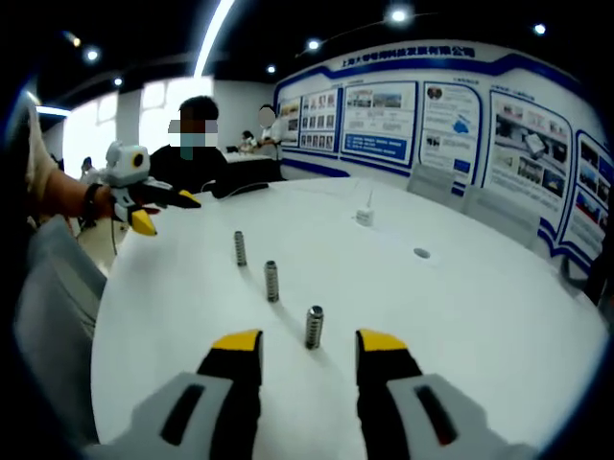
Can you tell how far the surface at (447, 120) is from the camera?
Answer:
140.1 cm
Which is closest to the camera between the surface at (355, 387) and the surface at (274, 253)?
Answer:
The surface at (355, 387)
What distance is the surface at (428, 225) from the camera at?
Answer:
53.7 cm
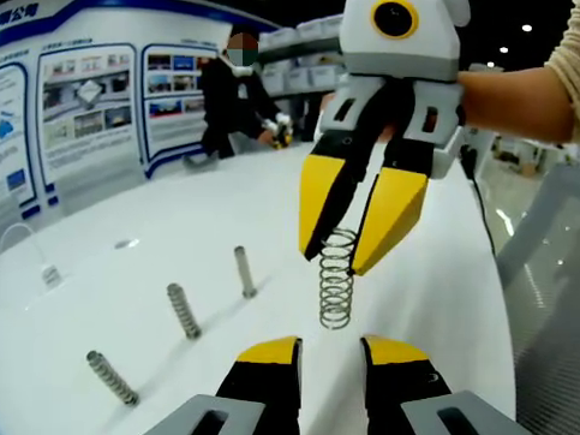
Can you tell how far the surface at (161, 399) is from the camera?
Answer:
14.5 cm
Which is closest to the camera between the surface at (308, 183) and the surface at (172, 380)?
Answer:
The surface at (308, 183)
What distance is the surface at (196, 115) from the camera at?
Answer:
237.2 cm
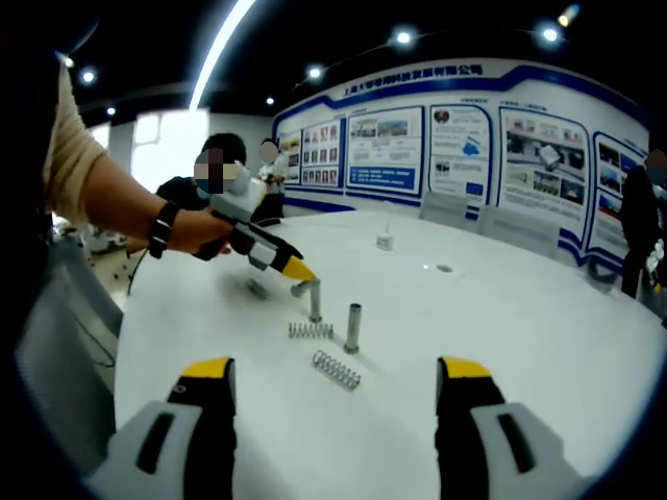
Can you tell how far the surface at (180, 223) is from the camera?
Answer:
23.0 cm
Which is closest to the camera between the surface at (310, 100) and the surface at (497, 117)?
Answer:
The surface at (497, 117)
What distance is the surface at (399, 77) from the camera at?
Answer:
187.1 cm
